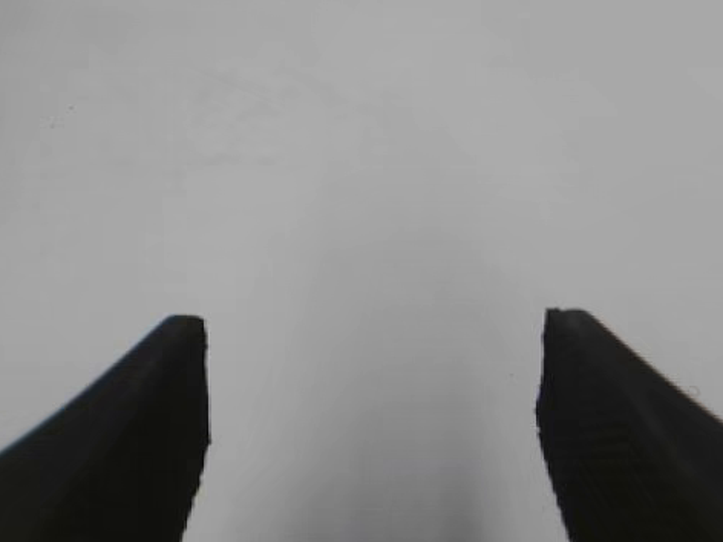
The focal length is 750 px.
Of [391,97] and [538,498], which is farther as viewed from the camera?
[391,97]

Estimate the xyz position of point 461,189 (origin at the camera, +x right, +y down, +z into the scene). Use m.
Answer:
(0.059, -0.048, 0.440)

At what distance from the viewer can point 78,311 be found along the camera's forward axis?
38.3 centimetres

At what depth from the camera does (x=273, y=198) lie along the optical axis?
1.403 ft

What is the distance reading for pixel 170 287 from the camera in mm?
393

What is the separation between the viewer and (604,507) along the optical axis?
0.319 ft

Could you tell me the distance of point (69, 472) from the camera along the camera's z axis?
79 millimetres

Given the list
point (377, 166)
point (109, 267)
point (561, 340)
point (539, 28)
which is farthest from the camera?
point (539, 28)

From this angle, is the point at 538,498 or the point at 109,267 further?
the point at 109,267

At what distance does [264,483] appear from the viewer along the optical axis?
34.6 cm

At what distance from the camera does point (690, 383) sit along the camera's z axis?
0.384m

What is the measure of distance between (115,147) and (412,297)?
194 millimetres

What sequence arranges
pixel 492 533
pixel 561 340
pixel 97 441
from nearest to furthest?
1. pixel 97 441
2. pixel 561 340
3. pixel 492 533

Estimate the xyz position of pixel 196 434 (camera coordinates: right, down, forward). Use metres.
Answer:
(-0.024, 0.024, 0.114)

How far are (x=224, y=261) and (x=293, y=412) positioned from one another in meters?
0.092

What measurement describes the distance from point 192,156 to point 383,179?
11.2cm

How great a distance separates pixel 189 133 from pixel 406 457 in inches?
8.97

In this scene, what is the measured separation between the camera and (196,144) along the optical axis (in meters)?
0.443

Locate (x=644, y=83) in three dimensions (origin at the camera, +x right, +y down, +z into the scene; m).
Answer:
(0.192, -0.127, 0.499)

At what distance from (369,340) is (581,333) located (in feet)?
0.918

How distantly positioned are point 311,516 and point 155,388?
0.855ft

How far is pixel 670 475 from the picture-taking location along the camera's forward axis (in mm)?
77

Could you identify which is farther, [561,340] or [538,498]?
[538,498]
